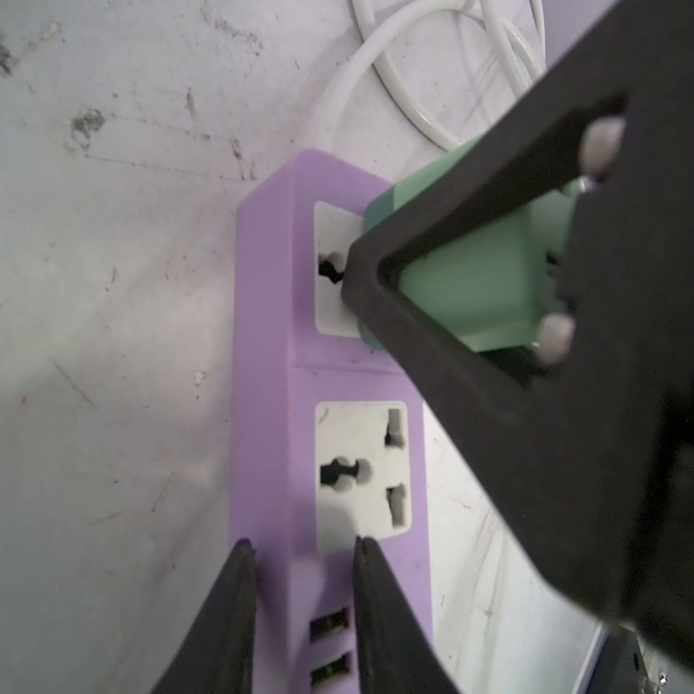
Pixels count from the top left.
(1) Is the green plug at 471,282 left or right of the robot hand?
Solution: right
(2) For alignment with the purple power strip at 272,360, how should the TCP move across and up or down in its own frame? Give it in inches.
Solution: 0.3 in to the left; 1.6 in up
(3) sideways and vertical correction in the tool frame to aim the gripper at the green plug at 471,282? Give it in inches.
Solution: 1.3 in to the right; 2.5 in up
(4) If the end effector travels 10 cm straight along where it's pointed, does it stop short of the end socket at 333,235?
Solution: no
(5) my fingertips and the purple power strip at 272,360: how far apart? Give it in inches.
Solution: 1.9 in
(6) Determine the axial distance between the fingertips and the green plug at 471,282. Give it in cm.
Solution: 1.3 cm
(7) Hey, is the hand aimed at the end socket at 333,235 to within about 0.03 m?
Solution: no
